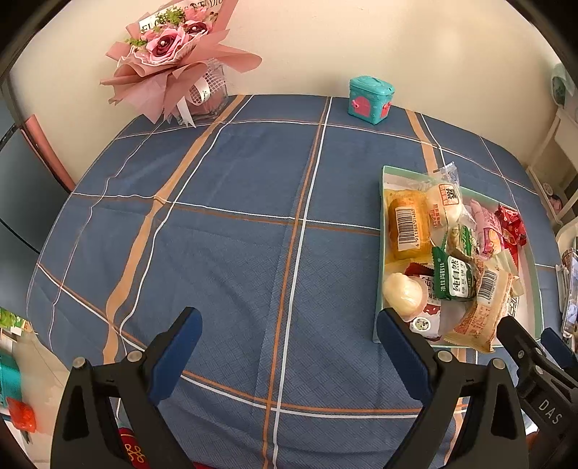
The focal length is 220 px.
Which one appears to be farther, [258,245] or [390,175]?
[390,175]

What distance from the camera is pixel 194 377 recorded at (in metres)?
0.189

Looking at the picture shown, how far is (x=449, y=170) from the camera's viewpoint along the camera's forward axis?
237 mm

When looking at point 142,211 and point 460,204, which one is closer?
point 460,204

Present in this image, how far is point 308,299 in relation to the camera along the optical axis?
22.7 cm

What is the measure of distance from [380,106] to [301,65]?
223mm

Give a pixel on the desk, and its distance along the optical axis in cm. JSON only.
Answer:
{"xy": [234, 253], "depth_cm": 25.9}

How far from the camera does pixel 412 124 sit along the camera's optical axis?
0.385 m

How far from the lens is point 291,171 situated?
1.045 ft

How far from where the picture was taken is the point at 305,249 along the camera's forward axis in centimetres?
25.5

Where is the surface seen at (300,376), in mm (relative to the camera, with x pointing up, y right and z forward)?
(-123, 12, 189)

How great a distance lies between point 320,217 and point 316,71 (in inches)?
15.79

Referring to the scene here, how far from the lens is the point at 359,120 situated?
0.388m

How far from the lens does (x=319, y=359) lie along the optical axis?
0.643 ft

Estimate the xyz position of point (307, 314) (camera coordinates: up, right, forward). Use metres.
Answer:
(-0.068, 0.019, 0.219)

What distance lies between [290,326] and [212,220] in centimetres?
16.9

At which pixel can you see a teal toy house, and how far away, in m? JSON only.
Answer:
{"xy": [370, 99], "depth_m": 0.337}

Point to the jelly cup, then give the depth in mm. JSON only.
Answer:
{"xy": [403, 294], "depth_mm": 177}

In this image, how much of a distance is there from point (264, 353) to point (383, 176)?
0.256 meters

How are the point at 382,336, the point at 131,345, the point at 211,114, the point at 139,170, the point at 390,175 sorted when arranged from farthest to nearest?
the point at 211,114, the point at 139,170, the point at 390,175, the point at 131,345, the point at 382,336

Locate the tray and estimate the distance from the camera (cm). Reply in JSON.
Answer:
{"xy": [381, 253], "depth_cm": 23.2}

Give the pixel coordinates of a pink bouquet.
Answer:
(173, 54)
